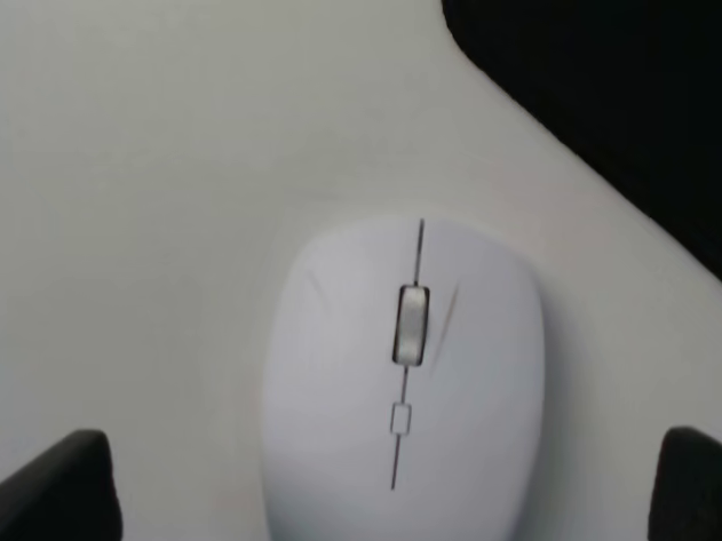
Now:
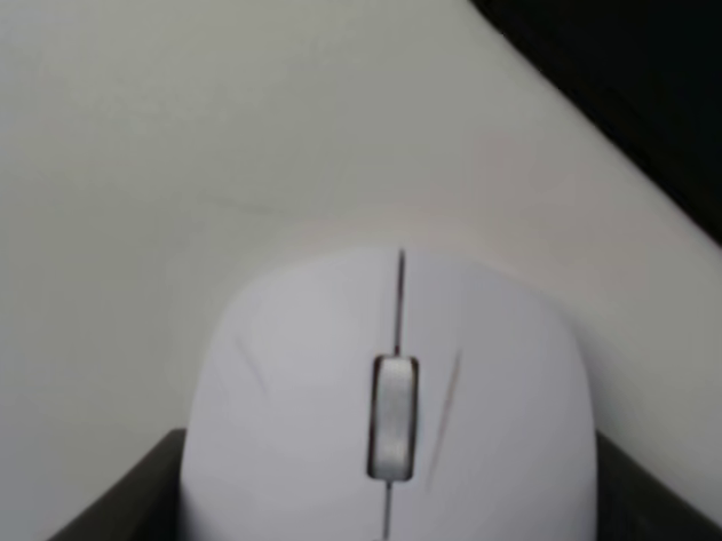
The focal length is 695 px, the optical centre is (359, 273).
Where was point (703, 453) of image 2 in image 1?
[642, 365]
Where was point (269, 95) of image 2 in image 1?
[323, 111]
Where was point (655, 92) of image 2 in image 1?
[588, 102]
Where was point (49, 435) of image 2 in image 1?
[169, 354]
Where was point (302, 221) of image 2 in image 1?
[346, 198]
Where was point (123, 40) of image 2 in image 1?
[226, 77]
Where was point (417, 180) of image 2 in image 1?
[425, 167]
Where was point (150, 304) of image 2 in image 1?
[241, 259]
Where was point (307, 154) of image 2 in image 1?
[349, 151]
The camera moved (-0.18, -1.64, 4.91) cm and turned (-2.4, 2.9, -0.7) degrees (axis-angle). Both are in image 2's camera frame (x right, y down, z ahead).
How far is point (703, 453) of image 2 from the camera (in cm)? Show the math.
Same point in image 1: (642, 365)
Lens distortion: small
Without the rotation = (642, 365) rotated by (2.4, -2.9, 0.7) degrees = (600, 337)
Disparity in y = 337 − 453 = -116 px
Pixels from centre = 337 − 273 = 64 px
Depth = (focal length × move down − pixels from centre × move ahead) / disparity = (695 × (-1.64) − 64 × 4.91) / (-116) = (-1139.8 − 314.24) / (-116) = -1454.04 / (-116) = 12.5 cm
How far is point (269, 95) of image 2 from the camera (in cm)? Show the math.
Same point in image 1: (323, 111)
Lens distortion: small
Without the rotation = (323, 111) rotated by (2.4, -2.9, 0.7) degrees = (289, 79)
Disparity in x = 289 − 269 = 20 px
Pixels from centre = 289 − 359 = -70 px
Depth = (focal length × move right − pixels from centre × move ahead) / disparity = (695 × (-0.18) − (-70) × 4.91) / 20 = (-125.1 − (-343.7)) / 20 = 218.6 / 20 = 10.9 cm
